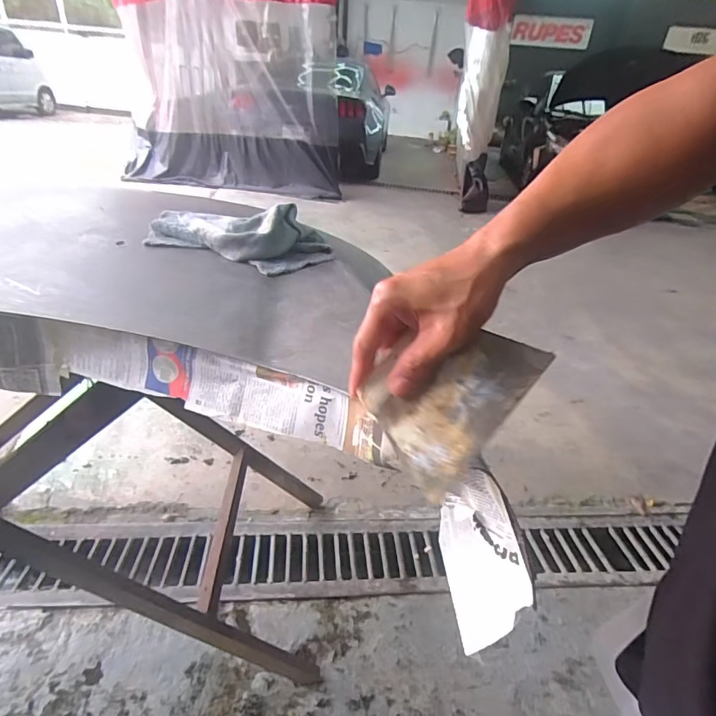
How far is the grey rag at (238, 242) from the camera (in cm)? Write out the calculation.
Opposite edges: (145, 244), (319, 233)
Physical size ≈ 28.7 cm
Size in the image = √((319 - 145)² + (244 - 233)²) = 174 px
Focal length ≈ 460 px
Depth = focal length × physical size / size in the image = 460 × 28.7 / 174 = 75.9 cm
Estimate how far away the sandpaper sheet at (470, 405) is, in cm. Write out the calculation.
Opposite edges: (551, 352), (432, 501)
Physical size ≈ 14.6 cm
Size in the image = √((551 - 432)² + (501 - 352)²) = 191 px
Depth = focal length × physical size / size in the image = 460 × 14.6 / 191 = 35.2 cm
